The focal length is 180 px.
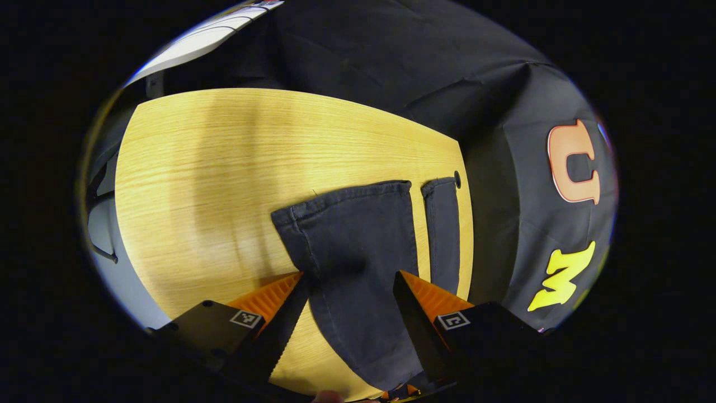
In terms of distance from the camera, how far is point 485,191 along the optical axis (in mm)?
476

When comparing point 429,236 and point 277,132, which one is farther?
point 429,236

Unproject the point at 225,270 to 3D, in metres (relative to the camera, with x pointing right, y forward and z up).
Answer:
(-0.094, 0.095, -0.053)

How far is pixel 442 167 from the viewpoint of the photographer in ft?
1.14

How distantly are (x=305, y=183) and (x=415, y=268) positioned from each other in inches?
8.00

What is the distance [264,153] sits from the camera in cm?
12.2

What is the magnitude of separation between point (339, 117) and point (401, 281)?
19.2 centimetres

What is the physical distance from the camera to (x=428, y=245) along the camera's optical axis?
27.4 cm

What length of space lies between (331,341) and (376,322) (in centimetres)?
6.2

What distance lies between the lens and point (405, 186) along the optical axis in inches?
8.91

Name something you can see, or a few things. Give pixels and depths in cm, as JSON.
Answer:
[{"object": "jeans", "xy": [358, 246], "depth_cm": 17.0}, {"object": "bench", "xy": [224, 168], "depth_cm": 10.1}]

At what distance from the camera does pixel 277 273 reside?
0.400ft

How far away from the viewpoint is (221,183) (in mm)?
100

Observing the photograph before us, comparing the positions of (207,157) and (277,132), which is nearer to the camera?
(207,157)

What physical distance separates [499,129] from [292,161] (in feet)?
1.95

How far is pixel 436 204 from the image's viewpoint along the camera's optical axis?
11.11 inches

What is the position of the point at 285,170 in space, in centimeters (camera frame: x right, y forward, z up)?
(-5.8, 13.3, 3.3)

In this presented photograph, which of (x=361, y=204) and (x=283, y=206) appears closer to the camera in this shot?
(x=283, y=206)
